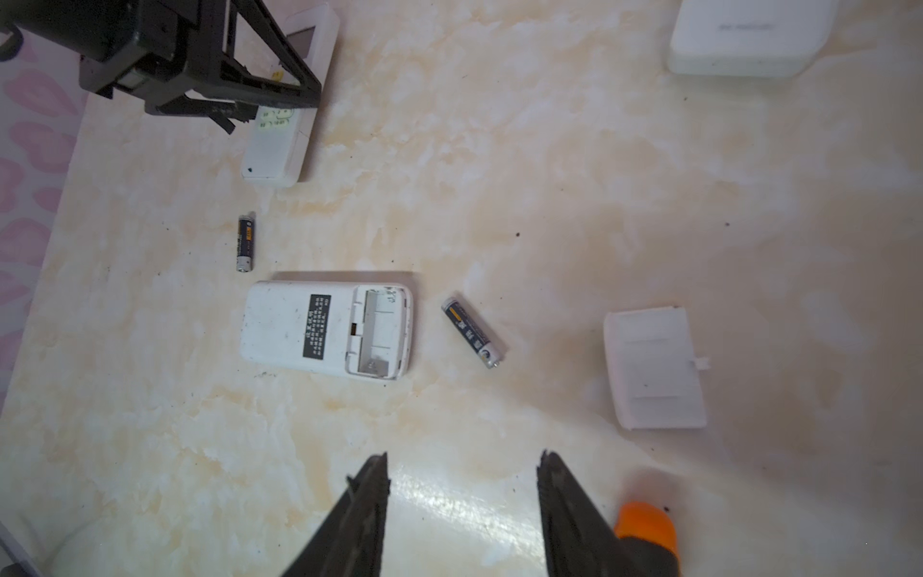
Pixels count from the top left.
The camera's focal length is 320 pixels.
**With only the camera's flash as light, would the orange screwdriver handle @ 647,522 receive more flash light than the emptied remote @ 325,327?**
yes

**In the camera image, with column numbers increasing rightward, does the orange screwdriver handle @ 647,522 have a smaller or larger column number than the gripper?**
larger

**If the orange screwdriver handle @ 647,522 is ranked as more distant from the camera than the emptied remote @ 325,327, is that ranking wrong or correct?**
wrong

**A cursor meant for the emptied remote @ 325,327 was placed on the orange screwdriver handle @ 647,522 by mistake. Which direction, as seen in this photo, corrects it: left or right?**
left

